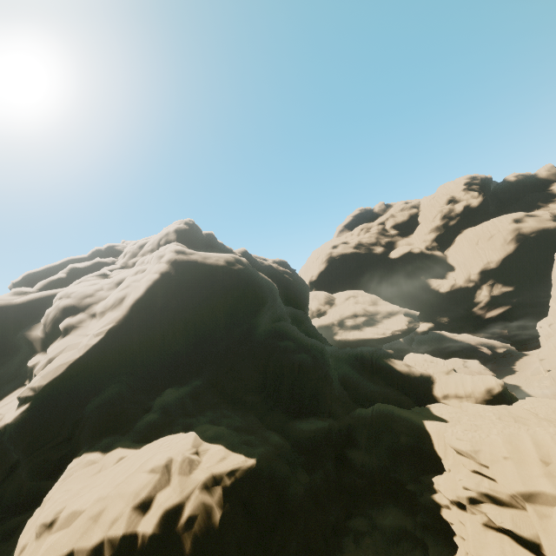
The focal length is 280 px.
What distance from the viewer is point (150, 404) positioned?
58.9 feet

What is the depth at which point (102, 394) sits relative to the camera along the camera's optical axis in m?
16.9

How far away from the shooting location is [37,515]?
11070mm

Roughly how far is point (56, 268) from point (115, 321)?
108 feet

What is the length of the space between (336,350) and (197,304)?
19305 millimetres

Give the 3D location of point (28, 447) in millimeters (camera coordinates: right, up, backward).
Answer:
(-12915, -8782, -14375)

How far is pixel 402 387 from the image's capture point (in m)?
32.8

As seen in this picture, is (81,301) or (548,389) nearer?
(81,301)

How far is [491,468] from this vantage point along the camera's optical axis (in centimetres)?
1139

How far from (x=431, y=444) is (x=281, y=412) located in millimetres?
9978

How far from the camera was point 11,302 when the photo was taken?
88.6 ft

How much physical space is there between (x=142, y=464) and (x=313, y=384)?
13.6 m

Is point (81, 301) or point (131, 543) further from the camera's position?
point (81, 301)

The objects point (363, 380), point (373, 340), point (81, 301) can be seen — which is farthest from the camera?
point (373, 340)

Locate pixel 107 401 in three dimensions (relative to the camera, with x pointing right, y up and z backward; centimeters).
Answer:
(-1016, -737, -1655)

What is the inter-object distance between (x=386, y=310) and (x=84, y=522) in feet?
242

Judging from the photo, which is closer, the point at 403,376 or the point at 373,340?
the point at 403,376

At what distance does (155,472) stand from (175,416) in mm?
5540

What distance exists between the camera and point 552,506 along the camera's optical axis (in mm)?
9797

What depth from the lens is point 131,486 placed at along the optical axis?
35.2 feet

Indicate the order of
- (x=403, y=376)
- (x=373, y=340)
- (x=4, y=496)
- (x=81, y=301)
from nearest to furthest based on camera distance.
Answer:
(x=4, y=496) → (x=81, y=301) → (x=403, y=376) → (x=373, y=340)

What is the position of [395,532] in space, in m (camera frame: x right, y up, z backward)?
(5.40, -11.70, -12.76)

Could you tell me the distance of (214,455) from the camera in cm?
1247
